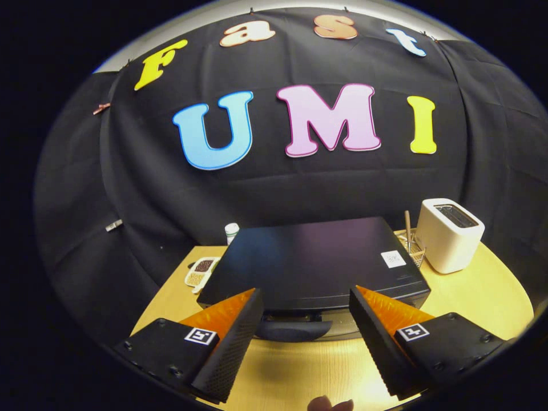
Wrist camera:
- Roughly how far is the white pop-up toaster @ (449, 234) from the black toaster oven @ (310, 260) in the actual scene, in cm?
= 36.6
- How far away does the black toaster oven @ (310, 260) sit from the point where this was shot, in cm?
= 27.5
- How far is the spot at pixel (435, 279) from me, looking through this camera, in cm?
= 31.2
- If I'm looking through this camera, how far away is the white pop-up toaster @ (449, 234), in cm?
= 29.9
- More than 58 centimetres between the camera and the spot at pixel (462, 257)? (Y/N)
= N
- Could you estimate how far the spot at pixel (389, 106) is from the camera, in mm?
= 533
